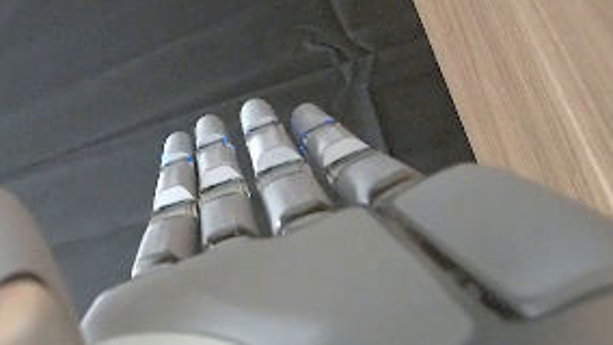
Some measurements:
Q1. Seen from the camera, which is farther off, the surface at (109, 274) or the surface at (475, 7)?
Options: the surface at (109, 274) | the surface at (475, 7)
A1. the surface at (109, 274)

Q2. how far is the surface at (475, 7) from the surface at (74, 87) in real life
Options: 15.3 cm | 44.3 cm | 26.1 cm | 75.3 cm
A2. 44.3 cm

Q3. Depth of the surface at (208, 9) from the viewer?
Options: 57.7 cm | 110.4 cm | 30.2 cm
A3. 57.7 cm

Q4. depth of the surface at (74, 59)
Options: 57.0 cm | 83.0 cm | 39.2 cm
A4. 57.0 cm

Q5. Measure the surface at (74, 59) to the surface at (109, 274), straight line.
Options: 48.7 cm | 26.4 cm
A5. 26.4 cm

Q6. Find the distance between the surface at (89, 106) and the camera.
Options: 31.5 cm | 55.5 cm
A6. 55.5 cm

